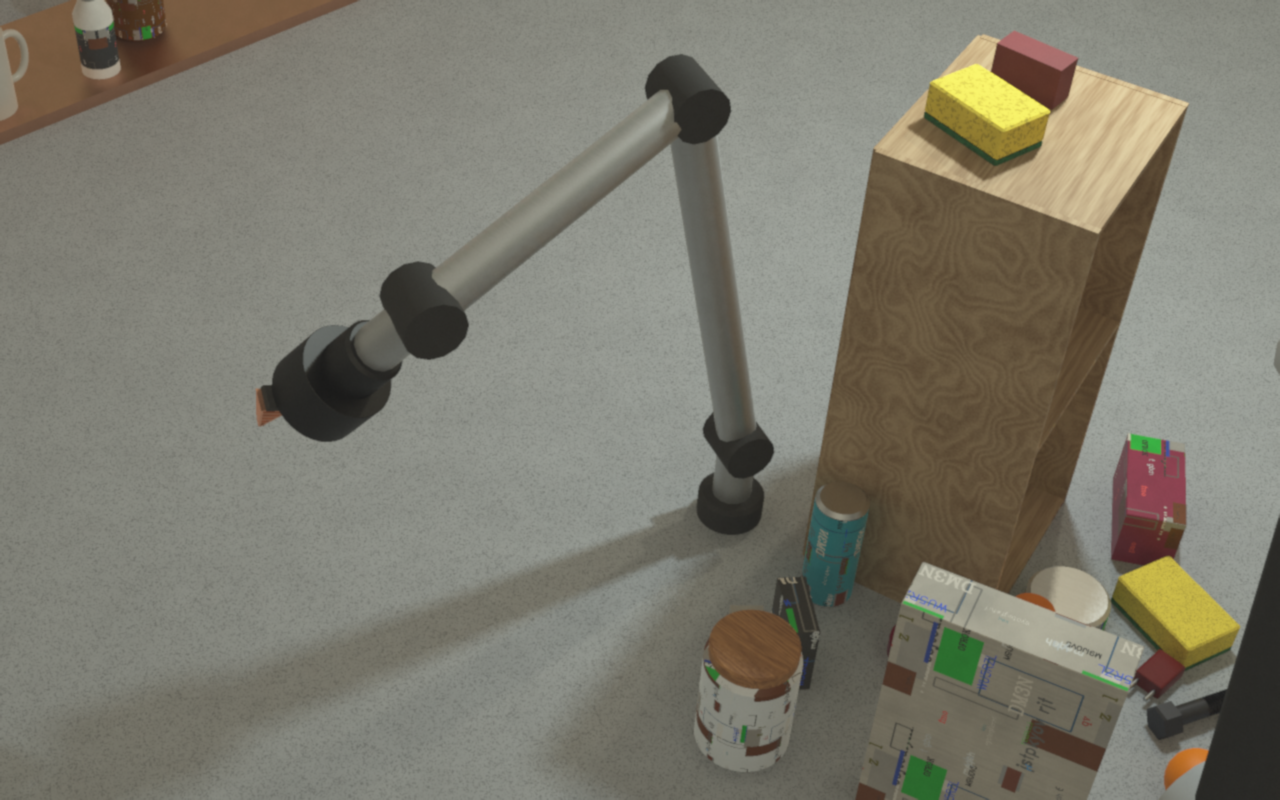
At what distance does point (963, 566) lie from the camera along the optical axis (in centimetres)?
172.3

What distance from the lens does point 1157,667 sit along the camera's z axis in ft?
5.684

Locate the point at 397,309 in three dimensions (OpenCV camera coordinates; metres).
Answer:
(-0.186, -0.069, 1.360)

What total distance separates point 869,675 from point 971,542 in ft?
0.540

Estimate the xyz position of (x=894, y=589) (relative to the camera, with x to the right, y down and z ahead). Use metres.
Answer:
(0.258, 0.192, 1.792)

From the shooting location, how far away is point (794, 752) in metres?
1.654

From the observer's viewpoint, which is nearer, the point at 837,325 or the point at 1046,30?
the point at 837,325

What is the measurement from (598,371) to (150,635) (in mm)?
595

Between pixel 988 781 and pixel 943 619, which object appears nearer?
pixel 943 619

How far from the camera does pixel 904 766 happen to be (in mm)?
1534

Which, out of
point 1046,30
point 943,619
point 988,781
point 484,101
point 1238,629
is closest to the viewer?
point 943,619

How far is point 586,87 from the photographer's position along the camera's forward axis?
2.482 metres

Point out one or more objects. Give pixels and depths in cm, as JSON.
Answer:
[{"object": "bolt", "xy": [1182, 714], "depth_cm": 168.3}, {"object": "box", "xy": [1148, 500], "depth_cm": 183.1}]

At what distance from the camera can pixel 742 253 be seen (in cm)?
221.9

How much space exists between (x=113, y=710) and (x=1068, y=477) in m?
1.000

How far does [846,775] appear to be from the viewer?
163.8 centimetres

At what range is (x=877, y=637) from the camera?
1764 millimetres

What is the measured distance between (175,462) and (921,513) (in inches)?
31.05
